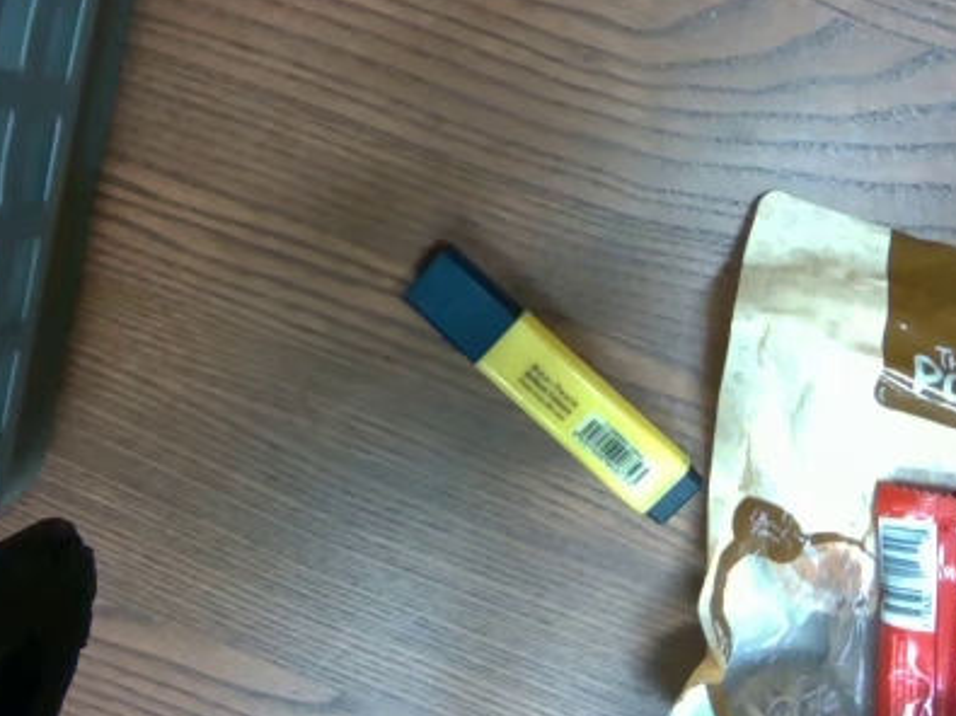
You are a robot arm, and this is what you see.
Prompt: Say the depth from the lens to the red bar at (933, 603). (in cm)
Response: 23 cm

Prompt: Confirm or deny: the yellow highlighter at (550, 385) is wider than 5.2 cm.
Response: No

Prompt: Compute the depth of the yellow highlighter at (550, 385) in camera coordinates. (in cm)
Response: 25 cm

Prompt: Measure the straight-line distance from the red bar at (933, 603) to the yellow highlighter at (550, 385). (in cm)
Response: 13 cm

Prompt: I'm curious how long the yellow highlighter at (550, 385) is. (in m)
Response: 0.12 m

